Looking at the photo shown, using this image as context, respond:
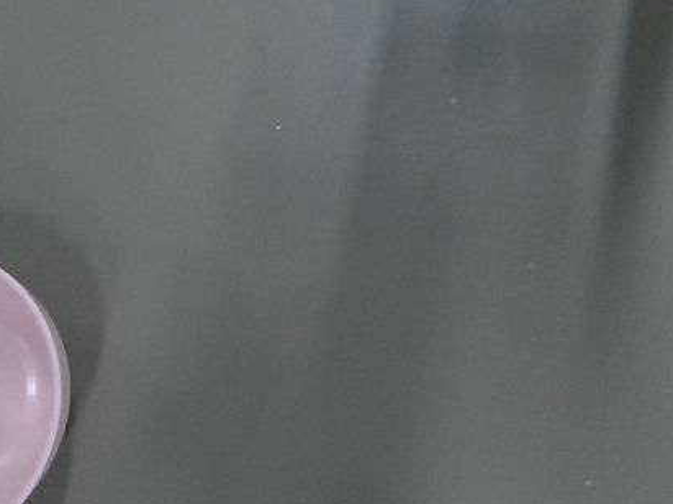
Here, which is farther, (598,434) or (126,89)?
(126,89)

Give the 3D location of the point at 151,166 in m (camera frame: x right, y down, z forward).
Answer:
(-0.098, -0.045, 0.393)

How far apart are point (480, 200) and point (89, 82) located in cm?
21.8

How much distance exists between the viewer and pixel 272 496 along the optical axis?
37.0cm

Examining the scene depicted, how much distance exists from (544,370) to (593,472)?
49mm

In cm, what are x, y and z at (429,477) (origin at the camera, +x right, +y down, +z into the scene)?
(4.3, 10.5, 36.9)

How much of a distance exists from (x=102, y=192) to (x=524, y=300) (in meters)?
0.222

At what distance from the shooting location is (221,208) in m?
0.389

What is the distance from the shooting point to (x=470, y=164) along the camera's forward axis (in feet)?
1.268

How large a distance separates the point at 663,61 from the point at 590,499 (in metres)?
0.217

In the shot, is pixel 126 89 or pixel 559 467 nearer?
pixel 559 467

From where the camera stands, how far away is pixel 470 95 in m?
0.391

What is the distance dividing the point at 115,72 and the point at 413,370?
8.74 inches

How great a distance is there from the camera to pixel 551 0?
0.396m

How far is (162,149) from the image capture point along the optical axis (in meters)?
0.394

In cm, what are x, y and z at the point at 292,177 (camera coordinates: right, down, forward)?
(-2.3, -3.9, 38.9)

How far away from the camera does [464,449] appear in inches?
14.56

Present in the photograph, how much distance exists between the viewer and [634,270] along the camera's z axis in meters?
0.377

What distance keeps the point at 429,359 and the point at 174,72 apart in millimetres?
200

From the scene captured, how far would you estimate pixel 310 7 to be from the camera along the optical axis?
0.401 metres
